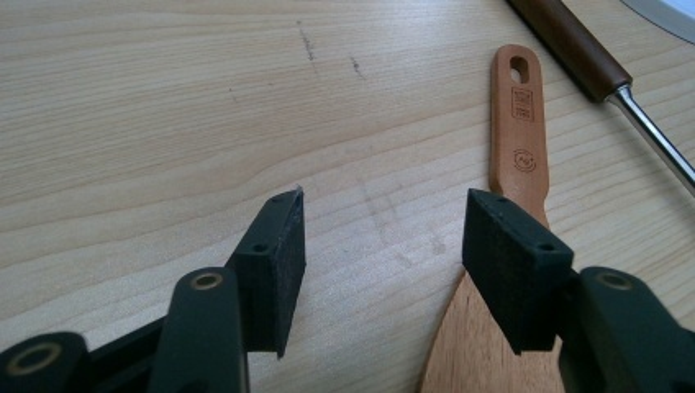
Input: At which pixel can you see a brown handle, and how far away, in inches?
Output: (574, 49), 7.5 in
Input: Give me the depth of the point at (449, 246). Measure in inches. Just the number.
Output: 5.8
